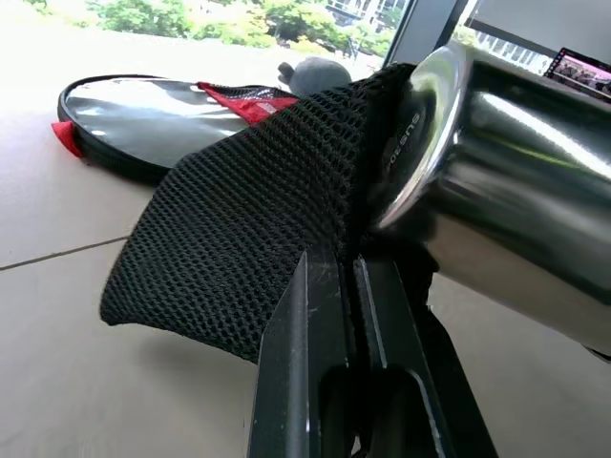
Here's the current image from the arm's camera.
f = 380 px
Where along the depth axis is the point at (x=326, y=297), counting from the camera?
A. 0.044m B. 0.066m

B. 0.066m

Compute the depth of the point at (x=385, y=93) in camera coordinates.
A. 0.197m B. 0.052m C. 0.101m

C. 0.101m

Say which is nearer to the lens: the black drawstring pouch at (x=249, y=230) or the point at (x=347, y=223).
A. the point at (x=347, y=223) B. the black drawstring pouch at (x=249, y=230)

A. the point at (x=347, y=223)

What's the range from the camera to the point at (x=165, y=392)?
A. 0.074m B. 0.036m C. 0.152m D. 0.312m

C. 0.152m

The point at (x=311, y=144) is how far from the camera?
A. 0.059m B. 0.115m

B. 0.115m

Could you estimate how far the point at (x=221, y=290) is from the camera?
A. 0.250m B. 0.361m C. 0.173m D. 0.119m

D. 0.119m

Report the point-to-point distance between the black drawstring pouch at (x=249, y=230) and the point at (x=283, y=68).
A. 0.418m B. 0.215m

A. 0.418m

Estimate depth: the point at (x=283, y=68).
A. 2.179m B. 1.029m C. 0.485m D. 4.618m

C. 0.485m

